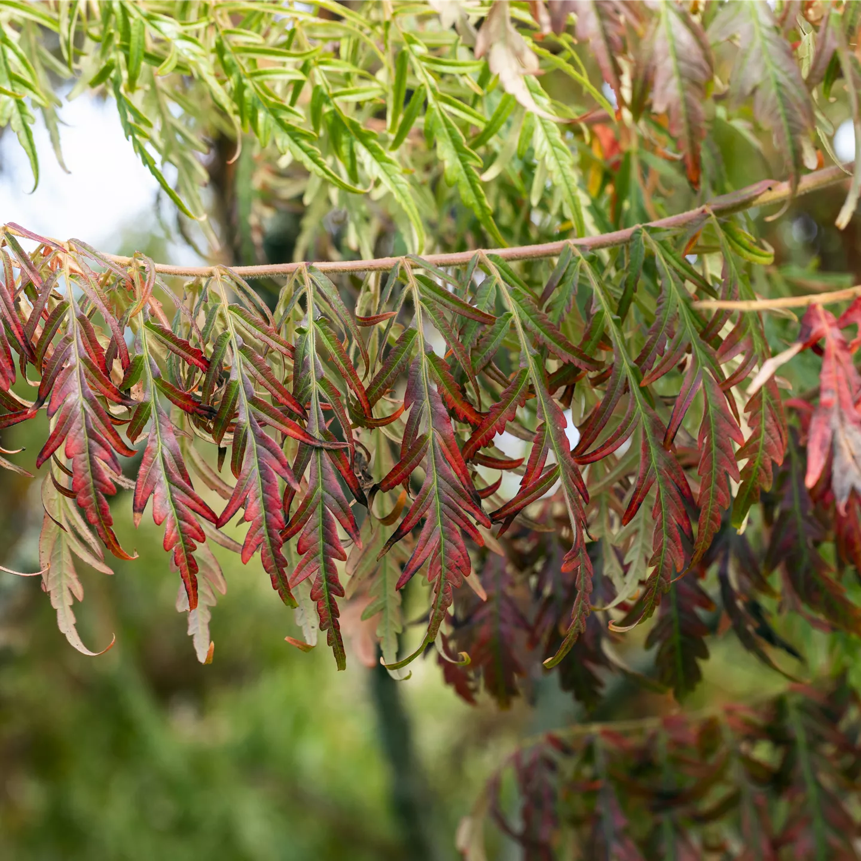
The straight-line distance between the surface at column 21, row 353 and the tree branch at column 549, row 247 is one hundred fifty-two millimetres.
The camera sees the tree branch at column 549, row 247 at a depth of three hundred fifty-six millimetres.
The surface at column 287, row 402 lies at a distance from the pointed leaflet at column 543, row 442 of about sixty-nine millimetres.
